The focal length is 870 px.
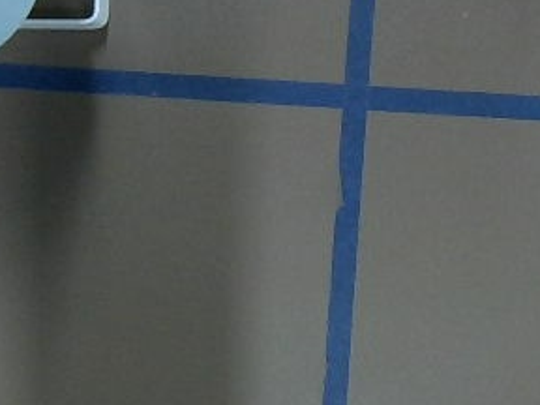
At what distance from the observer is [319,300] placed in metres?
0.351

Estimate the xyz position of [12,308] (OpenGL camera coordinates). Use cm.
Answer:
(-10.4, -4.3, -36.3)

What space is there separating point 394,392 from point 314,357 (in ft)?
0.115

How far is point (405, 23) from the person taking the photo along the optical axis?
0.339m

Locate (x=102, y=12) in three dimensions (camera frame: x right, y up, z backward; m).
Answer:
(-0.066, 0.075, -0.342)

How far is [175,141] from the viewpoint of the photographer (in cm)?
35.1

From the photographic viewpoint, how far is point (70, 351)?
14.26 inches

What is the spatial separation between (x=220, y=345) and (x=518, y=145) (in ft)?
0.472

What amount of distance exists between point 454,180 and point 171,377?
0.455ft

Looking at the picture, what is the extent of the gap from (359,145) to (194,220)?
73 mm

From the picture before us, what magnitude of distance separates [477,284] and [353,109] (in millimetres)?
85

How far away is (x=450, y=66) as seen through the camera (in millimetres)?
339

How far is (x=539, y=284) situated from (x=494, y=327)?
25mm

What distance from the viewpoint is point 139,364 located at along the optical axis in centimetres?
36.0

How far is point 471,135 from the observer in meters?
0.340

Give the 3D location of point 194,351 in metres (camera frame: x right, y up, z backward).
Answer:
(-0.030, -0.060, -0.357)

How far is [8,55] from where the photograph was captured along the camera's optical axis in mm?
355

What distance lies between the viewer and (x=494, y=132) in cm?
33.9
